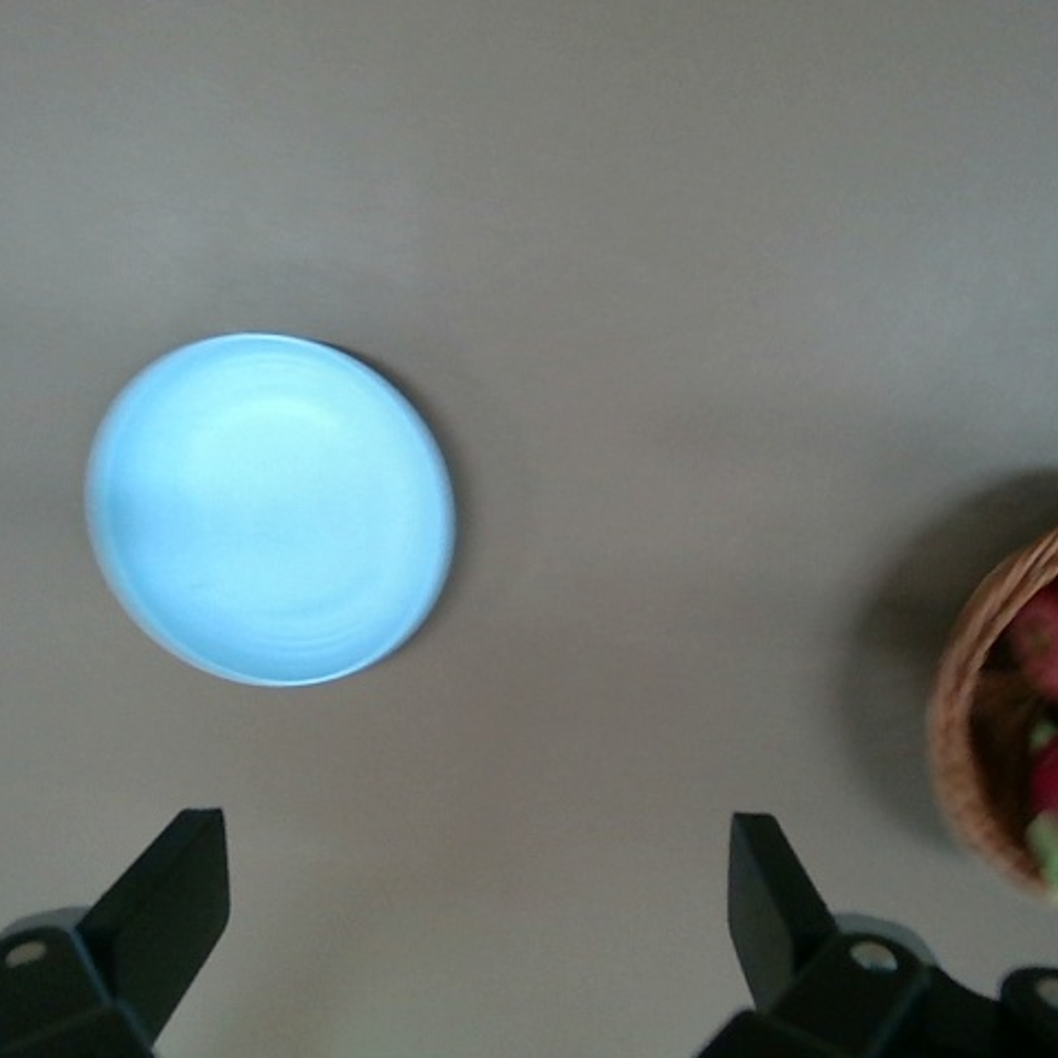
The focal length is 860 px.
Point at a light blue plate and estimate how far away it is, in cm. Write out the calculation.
Location: (272, 516)
Edge pixels: (87, 510), (452, 510)
Size in pixels = 452 - 87 = 365 px
Actual size: about 20.2 cm
Distance from the camera = focal length * actual size / size in pixels = 860 * 20.2 / 365 = 47.6 cm
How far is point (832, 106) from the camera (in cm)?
43.2
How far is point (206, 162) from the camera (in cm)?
44.8
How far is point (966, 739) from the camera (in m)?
0.465
